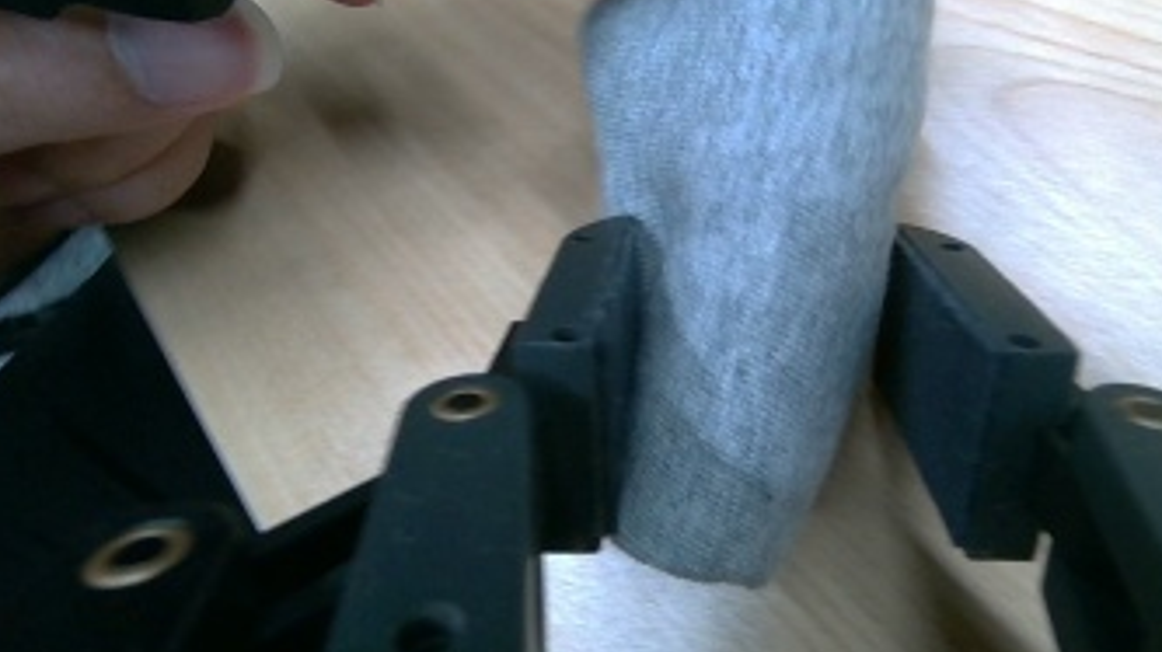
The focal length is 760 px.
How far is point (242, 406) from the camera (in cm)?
14.3
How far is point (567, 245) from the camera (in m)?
0.086
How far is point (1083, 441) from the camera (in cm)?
6.2
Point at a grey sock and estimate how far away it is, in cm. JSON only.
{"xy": [755, 61], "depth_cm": 7.8}
